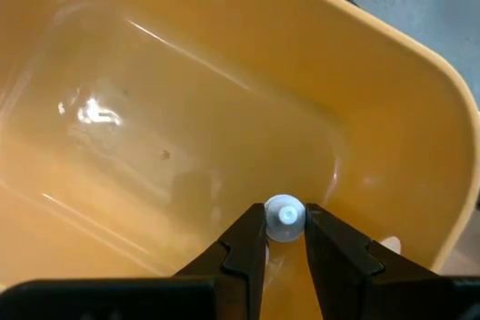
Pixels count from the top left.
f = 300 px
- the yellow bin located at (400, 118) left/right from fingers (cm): 4.3 to the right
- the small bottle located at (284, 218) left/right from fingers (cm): 0.2 to the left
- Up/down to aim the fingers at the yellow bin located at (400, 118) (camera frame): up
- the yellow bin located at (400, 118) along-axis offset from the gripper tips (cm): 1.5
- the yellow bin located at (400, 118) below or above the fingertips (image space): above
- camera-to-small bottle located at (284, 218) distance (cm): 10.3
